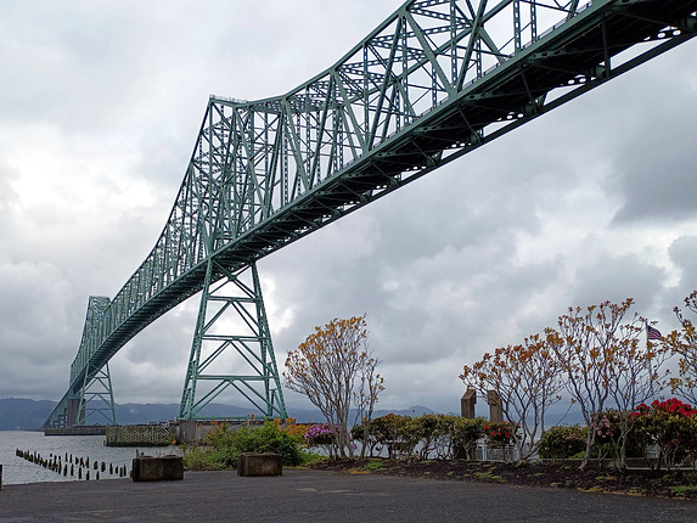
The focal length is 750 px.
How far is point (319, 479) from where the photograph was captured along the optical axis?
18.7 m

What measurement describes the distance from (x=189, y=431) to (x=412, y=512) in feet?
136

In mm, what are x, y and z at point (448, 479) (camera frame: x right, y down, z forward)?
(2312, 5061, 17434)

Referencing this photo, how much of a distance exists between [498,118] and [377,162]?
6838 millimetres

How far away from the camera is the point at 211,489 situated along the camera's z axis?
16668mm

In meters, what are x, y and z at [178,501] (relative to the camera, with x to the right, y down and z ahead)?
(-3.19, 4.49, 14.11)

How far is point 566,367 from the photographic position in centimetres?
1647

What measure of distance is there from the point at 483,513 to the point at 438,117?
18139mm

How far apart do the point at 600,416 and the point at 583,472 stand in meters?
1.28

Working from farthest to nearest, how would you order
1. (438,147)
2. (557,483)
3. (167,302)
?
1. (167,302)
2. (438,147)
3. (557,483)

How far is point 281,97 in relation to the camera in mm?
47007

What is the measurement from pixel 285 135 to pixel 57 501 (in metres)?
33.9

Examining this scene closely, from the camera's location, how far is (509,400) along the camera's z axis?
17.9m

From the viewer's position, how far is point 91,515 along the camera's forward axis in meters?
12.2

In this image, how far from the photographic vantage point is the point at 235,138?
56.6 metres

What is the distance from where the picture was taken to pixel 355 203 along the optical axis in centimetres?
3800

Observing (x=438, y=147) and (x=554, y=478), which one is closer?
(x=554, y=478)

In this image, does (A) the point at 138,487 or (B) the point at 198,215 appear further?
(B) the point at 198,215

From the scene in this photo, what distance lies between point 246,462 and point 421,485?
20.7ft

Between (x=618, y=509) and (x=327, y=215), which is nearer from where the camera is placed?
(x=618, y=509)

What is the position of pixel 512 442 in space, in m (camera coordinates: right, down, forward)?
(4.50, 4.96, 20.62)

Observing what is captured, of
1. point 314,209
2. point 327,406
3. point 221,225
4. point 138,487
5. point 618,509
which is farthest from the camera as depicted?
point 221,225

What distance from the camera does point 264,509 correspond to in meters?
12.7
